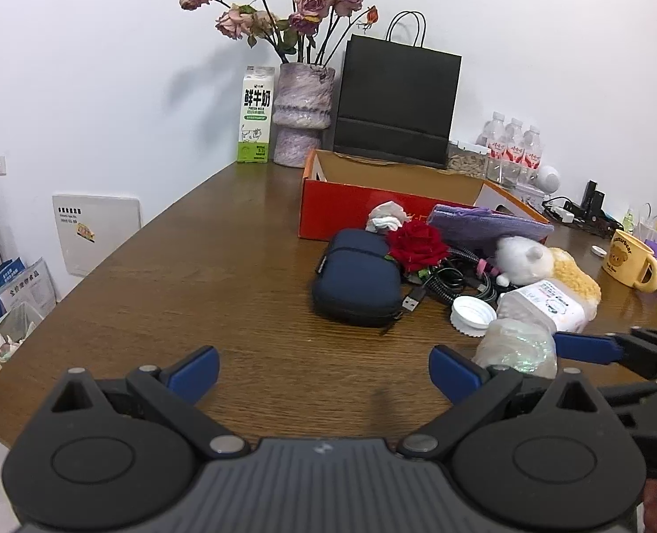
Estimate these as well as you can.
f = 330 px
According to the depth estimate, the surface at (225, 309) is 254 millimetres from the camera.
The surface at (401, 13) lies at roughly 623 millimetres from the camera.
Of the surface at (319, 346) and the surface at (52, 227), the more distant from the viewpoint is the surface at (52, 227).
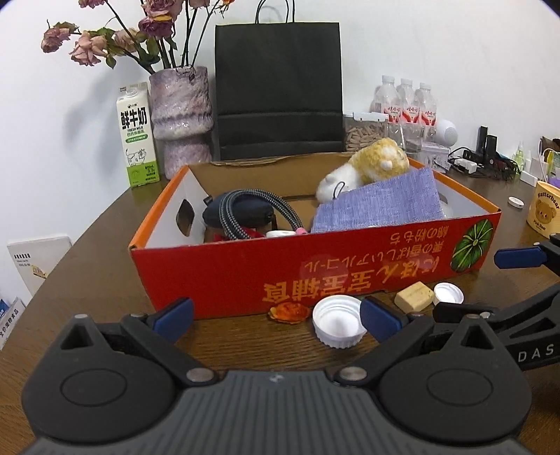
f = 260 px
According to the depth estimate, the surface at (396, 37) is 498 millimetres from the camera.
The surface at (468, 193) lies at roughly 235 millimetres from the camera.
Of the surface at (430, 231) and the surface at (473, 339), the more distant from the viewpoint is the surface at (430, 231).
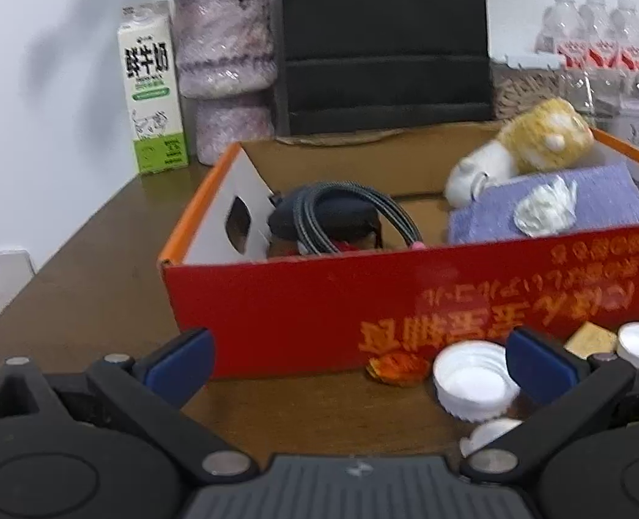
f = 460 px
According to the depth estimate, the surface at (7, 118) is 666 millimetres from the camera.
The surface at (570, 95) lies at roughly 516 millimetres from the camera.
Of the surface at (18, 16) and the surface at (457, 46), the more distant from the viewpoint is the surface at (18, 16).
